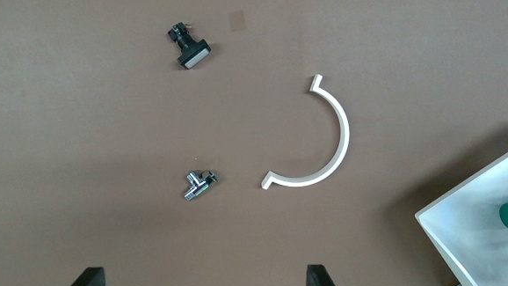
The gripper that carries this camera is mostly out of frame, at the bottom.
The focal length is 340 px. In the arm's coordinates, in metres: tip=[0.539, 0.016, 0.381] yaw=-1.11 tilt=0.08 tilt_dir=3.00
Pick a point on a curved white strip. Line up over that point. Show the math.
Curved white strip: pixel (272, 178)
Going straight down, the gripper lands at: (234, 146)
Offset right in the image ~ 0.061 m
Offset up in the image ~ -0.050 m
Image right, in the arm's axes = (cos(yaw), sin(yaw)) = (cos(-1.11), sin(-1.11)) = (0.445, -0.896)
Image up, in the arm's axes = (-sin(yaw), cos(yaw)) = (0.896, 0.445)
Move = offset right * image right + offset up * image up = 0.061 * (0.445, -0.896) + (-0.050) * (0.896, 0.445) = (-0.018, -0.077) m
Goal = tip + move = (0.539, 0.016) + (-0.018, -0.077) = (0.521, -0.061) m
Distance to move = sqrt((-0.018)**2 + (-0.077)**2) = 0.079 m
Lined up before moving (within 0.02 m)? 0.079 >= 0.02, so no
